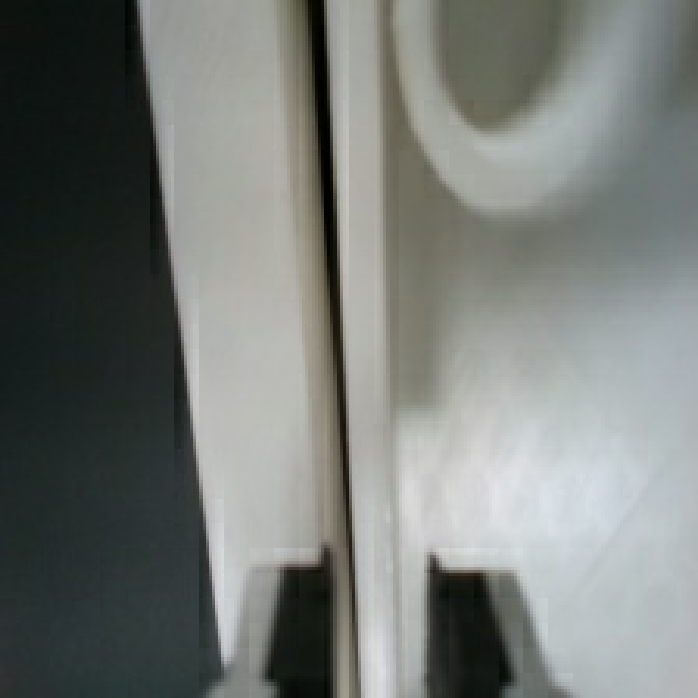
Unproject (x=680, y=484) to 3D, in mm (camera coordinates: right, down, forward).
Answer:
(73, 18, 111)

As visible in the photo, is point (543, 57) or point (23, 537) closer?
point (543, 57)

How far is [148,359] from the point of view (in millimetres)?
114

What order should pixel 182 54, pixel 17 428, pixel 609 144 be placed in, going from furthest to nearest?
pixel 17 428, pixel 609 144, pixel 182 54

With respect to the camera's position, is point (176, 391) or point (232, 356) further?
point (176, 391)

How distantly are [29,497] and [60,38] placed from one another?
0.213 feet

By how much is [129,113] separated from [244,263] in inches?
1.69

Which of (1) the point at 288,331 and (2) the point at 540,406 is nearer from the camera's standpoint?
(1) the point at 288,331

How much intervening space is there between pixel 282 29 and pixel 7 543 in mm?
111

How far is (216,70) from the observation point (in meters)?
0.075

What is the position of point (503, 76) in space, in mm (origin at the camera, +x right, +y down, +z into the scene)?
(30, -30, 98)

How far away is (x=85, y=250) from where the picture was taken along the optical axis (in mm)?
110

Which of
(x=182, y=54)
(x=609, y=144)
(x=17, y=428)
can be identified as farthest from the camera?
(x=17, y=428)

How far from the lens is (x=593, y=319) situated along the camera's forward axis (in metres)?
0.108

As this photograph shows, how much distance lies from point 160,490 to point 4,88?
0.060 meters

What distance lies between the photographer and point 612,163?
98 mm

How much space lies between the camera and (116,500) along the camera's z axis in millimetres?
122

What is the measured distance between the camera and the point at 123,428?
0.118m

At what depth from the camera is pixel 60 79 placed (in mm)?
104

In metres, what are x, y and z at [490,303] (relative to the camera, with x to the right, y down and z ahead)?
(0.030, -0.005, 0.109)

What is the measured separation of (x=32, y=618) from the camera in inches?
5.18

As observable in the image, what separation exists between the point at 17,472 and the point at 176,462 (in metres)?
0.042

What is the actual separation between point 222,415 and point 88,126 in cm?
5.2
